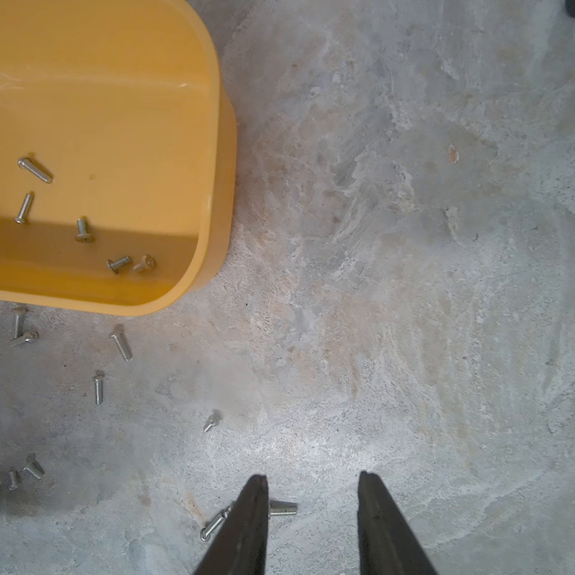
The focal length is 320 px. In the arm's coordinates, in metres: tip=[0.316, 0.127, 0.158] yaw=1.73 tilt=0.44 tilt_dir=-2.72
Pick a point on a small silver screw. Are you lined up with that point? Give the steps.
Small silver screw: pixel (85, 236)
Spot straight below the gripper: (338, 369)
Offset right in the picture ≈ -0.194 m
Offset up in the picture ≈ 0.092 m
Picture right, in the arm's axes = (cos(yaw), sin(yaw)) = (cos(1.73), sin(1.73)) = (-0.159, 0.987)
Picture up, in the arm's axes = (-sin(yaw), cos(yaw)) = (-0.987, -0.159)
Move = offset right × picture right + offset up × picture up = -0.194 × (-0.159, 0.987) + 0.092 × (-0.987, -0.159) = (-0.060, -0.206) m
Goal = tip + move = (0.316, 0.127) + (-0.060, -0.206) = (0.256, -0.079) m
Distance to move = √((-0.060)² + (-0.206)²) = 0.215 m
Lined up (within 0.02 m)? 0.215 ≥ 0.02, so no
